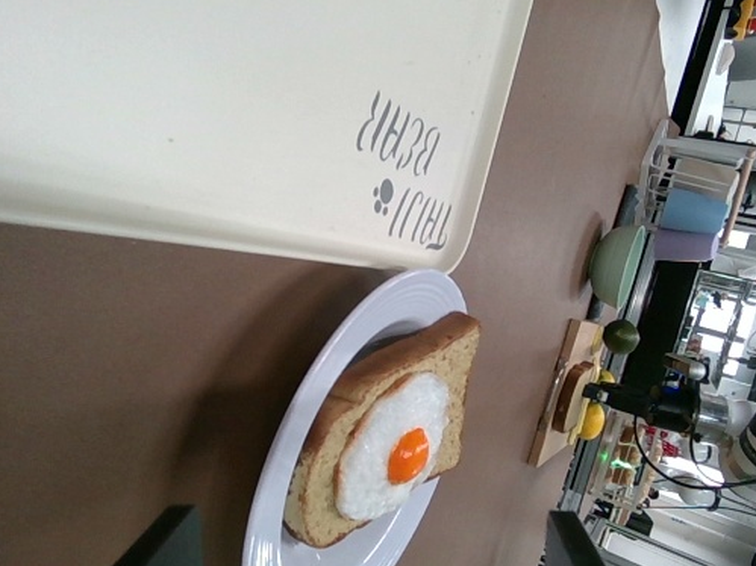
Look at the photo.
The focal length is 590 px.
1. From the camera's view, to reach the tray at (273, 103), which way must the fried egg travel horizontally?
Left
2. Which vertical image direction should the gripper follow to line up with the tray at (273, 103)?
Up
3. Tell me if the tray at (273, 103) is up or down from the fried egg in this photo.
Up
4. Does a forward move of 0.093 m take the gripper's fingertips past the tray at (273, 103)? Yes or no?
Yes
